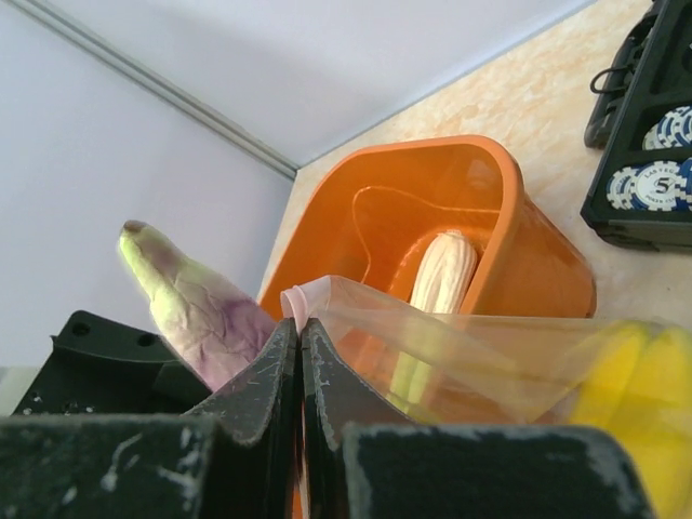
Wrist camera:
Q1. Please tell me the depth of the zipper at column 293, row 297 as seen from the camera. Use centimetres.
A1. 16

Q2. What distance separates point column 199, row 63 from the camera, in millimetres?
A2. 849

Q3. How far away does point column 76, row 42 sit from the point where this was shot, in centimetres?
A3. 83

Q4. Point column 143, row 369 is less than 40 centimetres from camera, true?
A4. yes

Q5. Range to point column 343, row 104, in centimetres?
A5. 87

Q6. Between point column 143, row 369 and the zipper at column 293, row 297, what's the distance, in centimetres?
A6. 9

